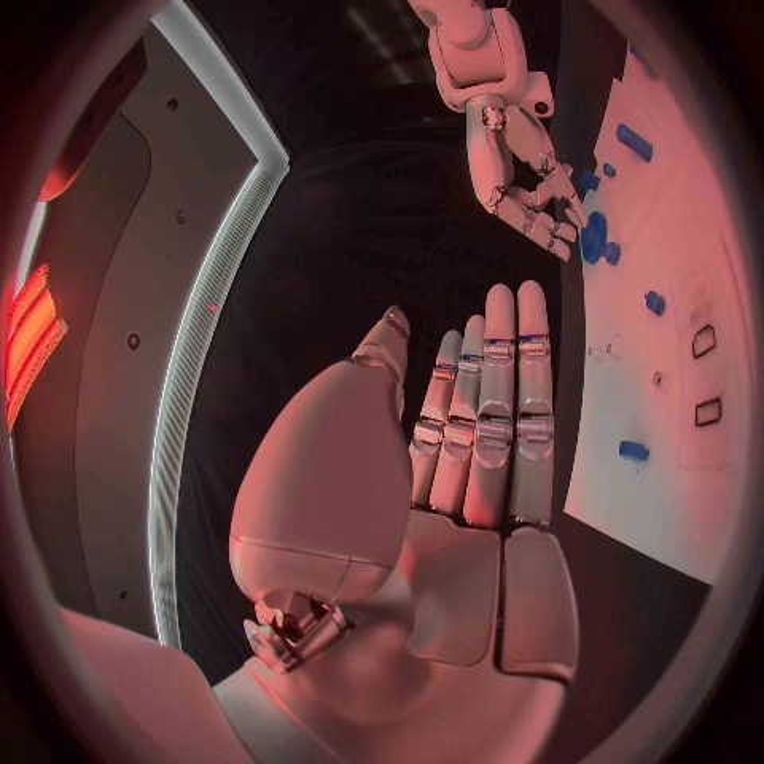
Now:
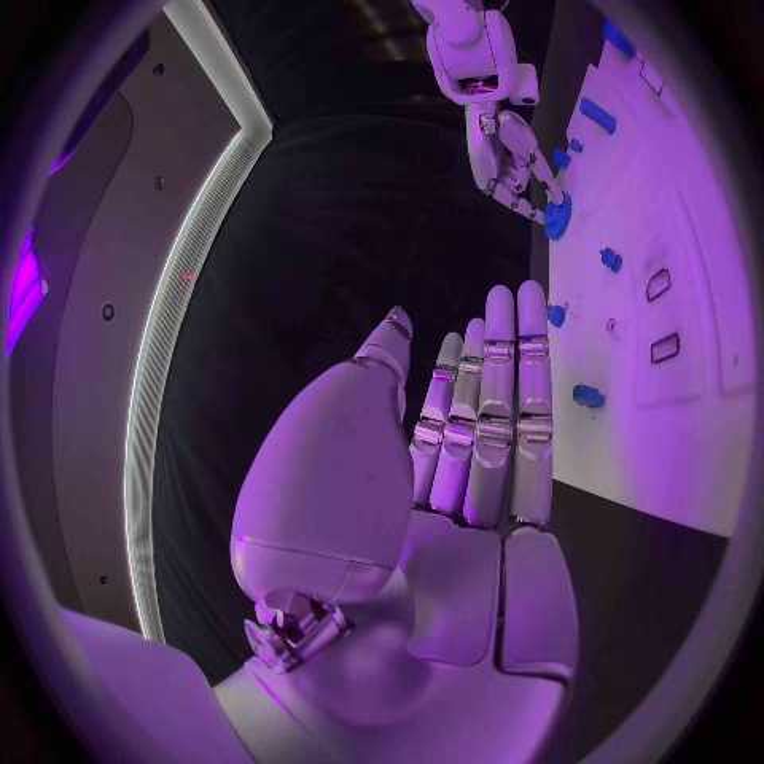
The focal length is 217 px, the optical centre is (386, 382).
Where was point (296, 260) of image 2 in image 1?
[319, 292]
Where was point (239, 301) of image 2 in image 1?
[262, 334]
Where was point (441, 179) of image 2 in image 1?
[461, 202]
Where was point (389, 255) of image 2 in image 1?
[413, 285]
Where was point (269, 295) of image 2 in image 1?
[292, 328]
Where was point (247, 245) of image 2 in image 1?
[268, 277]
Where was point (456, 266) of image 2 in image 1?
[481, 293]
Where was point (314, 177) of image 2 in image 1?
[332, 207]
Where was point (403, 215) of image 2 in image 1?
[425, 243]
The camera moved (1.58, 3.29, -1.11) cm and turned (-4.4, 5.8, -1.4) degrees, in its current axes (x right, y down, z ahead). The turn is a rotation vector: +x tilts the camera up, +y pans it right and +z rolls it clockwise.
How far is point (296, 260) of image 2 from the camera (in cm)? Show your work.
Same point in image 1: (319, 292)
Lens distortion: too large to triangulate
Depth ≈ 70.5 cm
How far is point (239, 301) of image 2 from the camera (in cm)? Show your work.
Same point in image 1: (262, 334)
Lens distortion: too large to triangulate
Depth ≈ 74.1 cm
